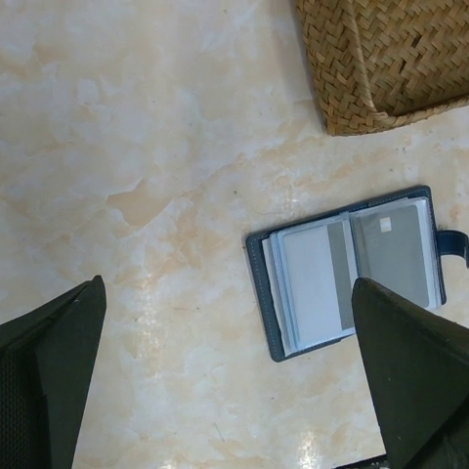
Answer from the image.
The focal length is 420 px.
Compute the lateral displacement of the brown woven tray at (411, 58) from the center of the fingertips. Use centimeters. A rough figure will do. I'd say 14 centimetres to the right.
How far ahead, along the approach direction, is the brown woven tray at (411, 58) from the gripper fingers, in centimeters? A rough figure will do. The brown woven tray at (411, 58) is 23 centimetres ahead.
